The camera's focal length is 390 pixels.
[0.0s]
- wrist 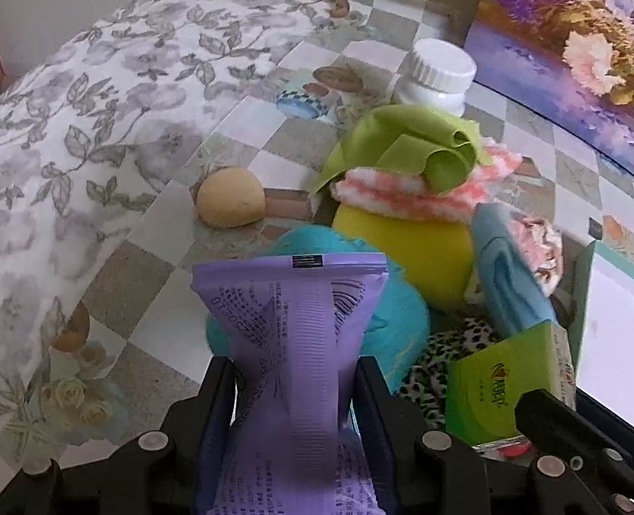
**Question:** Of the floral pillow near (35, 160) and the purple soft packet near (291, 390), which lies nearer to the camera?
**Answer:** the purple soft packet

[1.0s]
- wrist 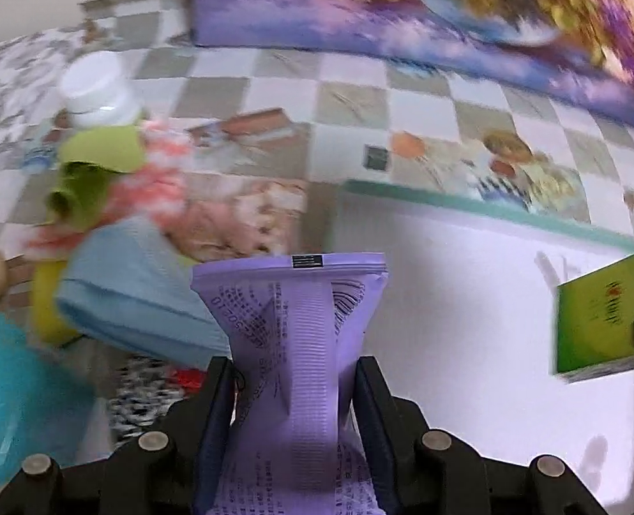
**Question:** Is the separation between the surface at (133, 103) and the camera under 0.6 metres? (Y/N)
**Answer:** Y

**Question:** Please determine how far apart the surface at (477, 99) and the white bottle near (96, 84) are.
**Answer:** 0.347 metres

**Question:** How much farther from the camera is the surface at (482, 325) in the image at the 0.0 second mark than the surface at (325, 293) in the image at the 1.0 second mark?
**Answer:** 0.105 metres

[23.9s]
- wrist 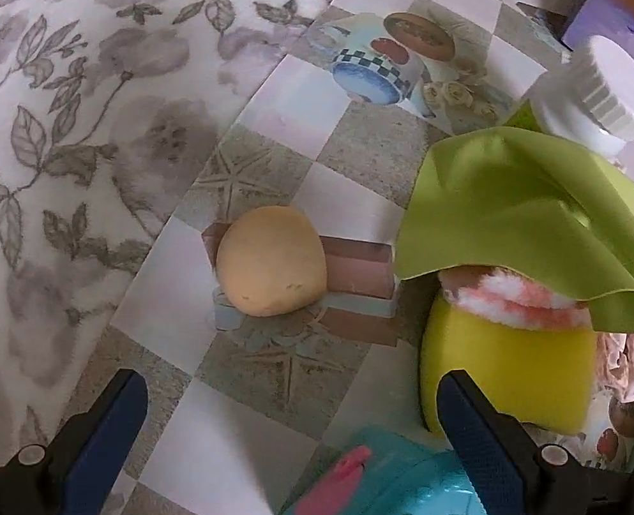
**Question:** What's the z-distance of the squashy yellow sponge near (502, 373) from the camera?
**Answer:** 0.156 metres

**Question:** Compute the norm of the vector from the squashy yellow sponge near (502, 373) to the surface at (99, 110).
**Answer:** 0.257 metres

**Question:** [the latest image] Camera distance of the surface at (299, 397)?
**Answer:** 0.173 metres

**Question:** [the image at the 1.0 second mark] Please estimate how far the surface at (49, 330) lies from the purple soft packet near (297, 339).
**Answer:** 0.205 metres

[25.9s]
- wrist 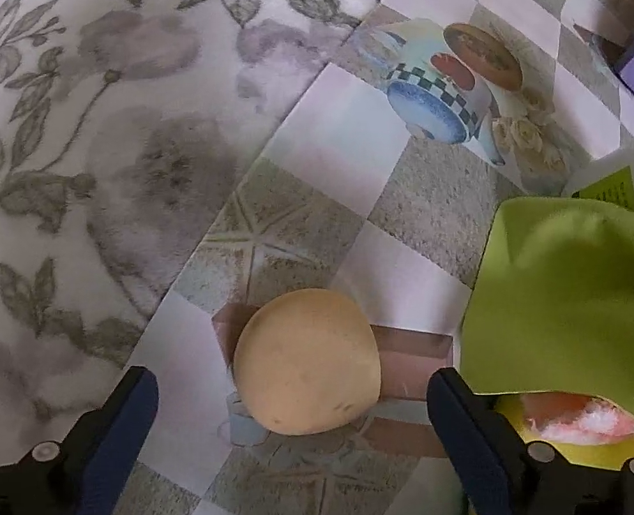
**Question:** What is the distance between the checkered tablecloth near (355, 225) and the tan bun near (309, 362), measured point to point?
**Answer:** 0.058 metres

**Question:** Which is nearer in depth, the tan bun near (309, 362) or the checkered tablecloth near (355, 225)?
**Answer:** the tan bun

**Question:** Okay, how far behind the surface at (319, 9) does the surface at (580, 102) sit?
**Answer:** 0.027 metres

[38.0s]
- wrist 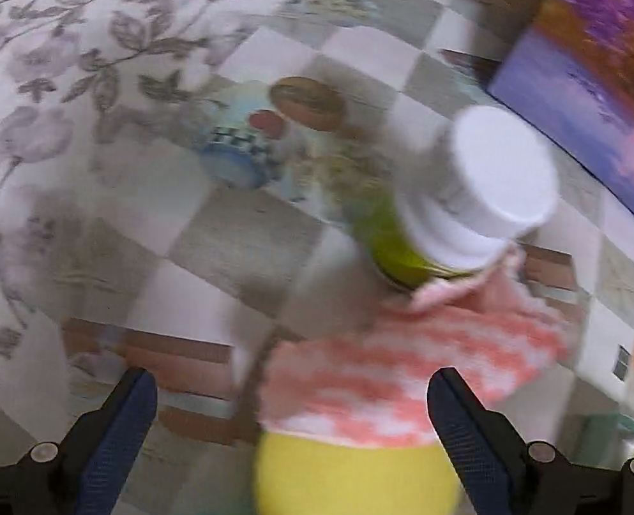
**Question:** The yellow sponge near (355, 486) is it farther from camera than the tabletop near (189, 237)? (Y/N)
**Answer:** N

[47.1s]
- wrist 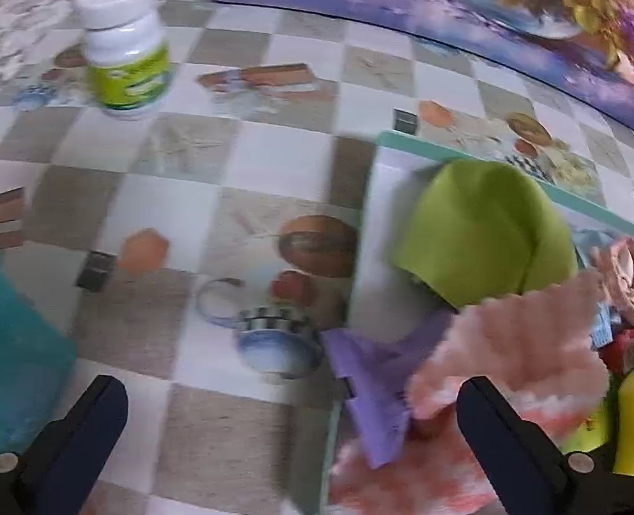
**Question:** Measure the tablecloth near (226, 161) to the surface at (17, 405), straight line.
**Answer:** 0.192 metres

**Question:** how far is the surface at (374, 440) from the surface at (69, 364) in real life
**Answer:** 0.154 metres

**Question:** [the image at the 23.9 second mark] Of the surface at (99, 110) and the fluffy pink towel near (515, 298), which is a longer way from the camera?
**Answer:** the surface at (99, 110)

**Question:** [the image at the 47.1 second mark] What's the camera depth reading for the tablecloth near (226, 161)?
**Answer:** 0.249 metres

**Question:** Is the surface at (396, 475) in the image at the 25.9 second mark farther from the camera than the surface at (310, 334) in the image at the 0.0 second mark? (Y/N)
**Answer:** Y

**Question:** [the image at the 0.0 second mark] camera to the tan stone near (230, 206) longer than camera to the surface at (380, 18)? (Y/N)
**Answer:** N

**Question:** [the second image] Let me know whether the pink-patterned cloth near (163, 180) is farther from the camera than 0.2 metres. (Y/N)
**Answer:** Y

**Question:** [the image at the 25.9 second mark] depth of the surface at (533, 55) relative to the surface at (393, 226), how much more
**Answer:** 0.047 metres

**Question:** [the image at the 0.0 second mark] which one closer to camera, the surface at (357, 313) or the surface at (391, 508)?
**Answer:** the surface at (391, 508)

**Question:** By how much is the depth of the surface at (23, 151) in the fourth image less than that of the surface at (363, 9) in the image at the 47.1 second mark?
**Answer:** 0.209 metres

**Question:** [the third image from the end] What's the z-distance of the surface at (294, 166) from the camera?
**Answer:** 0.153 metres

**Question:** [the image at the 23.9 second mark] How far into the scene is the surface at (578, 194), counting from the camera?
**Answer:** 0.138 metres

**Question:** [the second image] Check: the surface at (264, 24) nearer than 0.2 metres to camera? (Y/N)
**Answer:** N

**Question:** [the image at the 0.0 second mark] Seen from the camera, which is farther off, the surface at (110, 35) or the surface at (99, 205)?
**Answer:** the surface at (110, 35)

